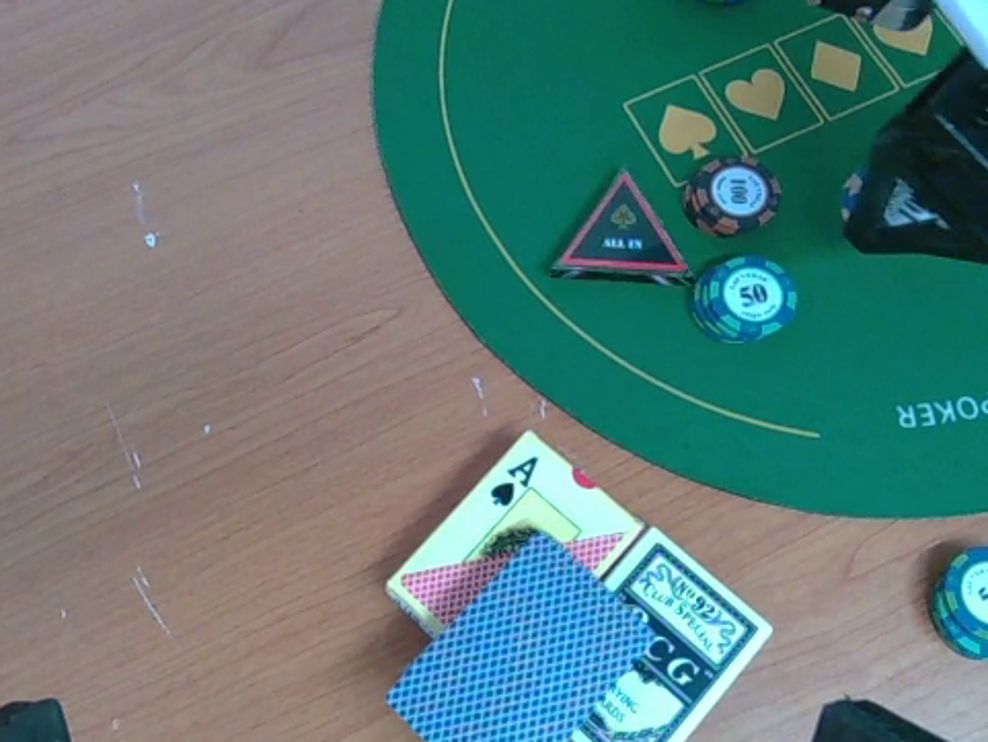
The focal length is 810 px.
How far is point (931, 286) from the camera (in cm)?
38.5
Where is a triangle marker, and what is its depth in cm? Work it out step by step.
Pixel: (621, 241)
Edges: (585, 220), (667, 278)
Apparent size = √((667 - 585)² + (278 - 220)²) = 100 px
True size ≈ 4.8 cm
Depth = focal length × true size / apparent size = 810 × 4.8 / 100 = 38.9 cm
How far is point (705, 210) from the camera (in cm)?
38.6
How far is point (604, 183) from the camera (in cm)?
40.5
